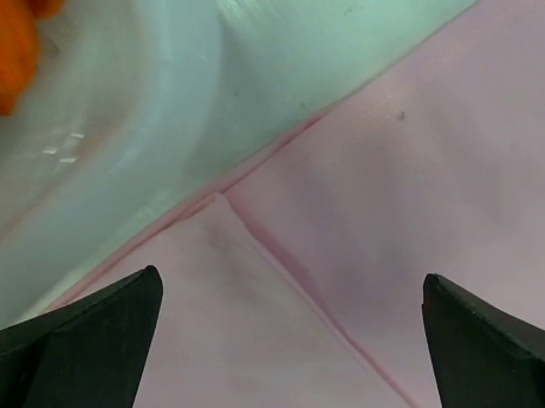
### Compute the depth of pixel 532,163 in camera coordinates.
I'd estimate 21.2 centimeters.

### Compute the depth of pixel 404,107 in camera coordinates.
I'd estimate 19.9 centimeters.

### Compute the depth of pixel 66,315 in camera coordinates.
I'd estimate 10.4 centimeters.

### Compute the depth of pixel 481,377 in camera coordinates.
I'd estimate 9.4 centimeters.

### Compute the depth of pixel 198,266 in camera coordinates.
I'd estimate 21.4 centimeters.

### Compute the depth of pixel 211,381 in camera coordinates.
I'd estimate 23.4 centimeters.

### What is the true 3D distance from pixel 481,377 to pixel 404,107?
It comes to 13.2 centimeters.

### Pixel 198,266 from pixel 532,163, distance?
Roughly 16.5 centimeters.

